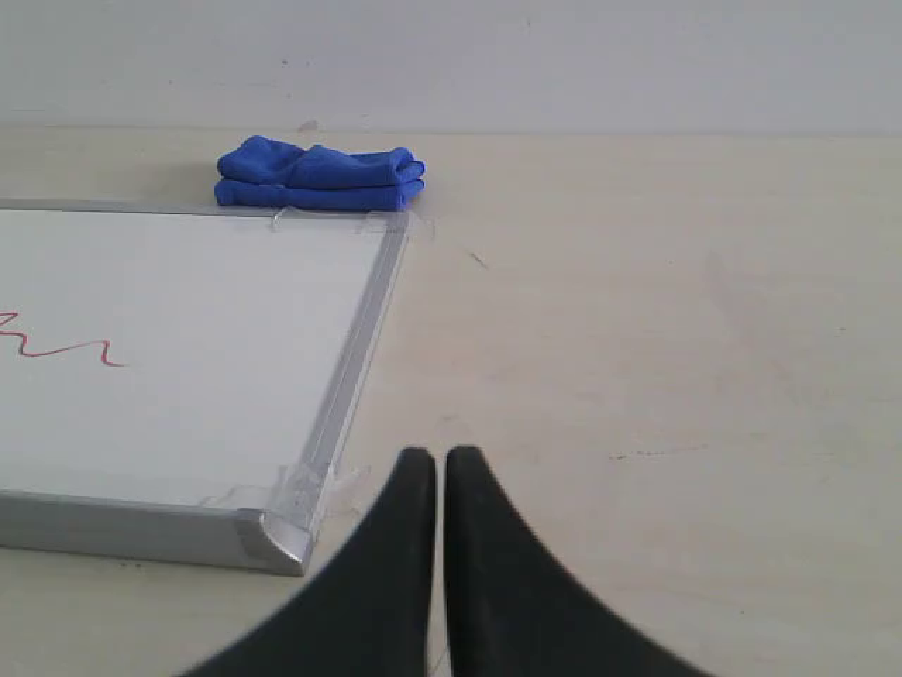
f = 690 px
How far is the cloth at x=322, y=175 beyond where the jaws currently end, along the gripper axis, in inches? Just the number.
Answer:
17.0
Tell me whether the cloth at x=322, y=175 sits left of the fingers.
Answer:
yes
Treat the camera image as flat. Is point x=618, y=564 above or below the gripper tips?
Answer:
below
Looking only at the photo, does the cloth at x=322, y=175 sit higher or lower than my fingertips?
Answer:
higher
